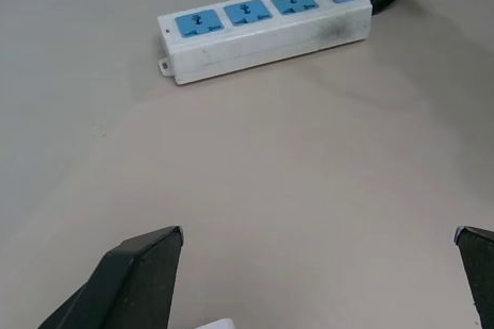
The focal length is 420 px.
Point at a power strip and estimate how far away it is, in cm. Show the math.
Location: (220, 38)
Endpoints: (166, 51), (370, 5)
Size in pixels = √((370 - 166)² + (51 - 5)²) = 209 px
Physical size ≈ 17.3 cm
Distance = focal length × physical size / size in pixels = 420 × 17.3 / 209 = 34.8 cm
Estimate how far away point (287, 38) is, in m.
0.346
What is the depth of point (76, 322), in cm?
6.3
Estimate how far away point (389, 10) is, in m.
0.397
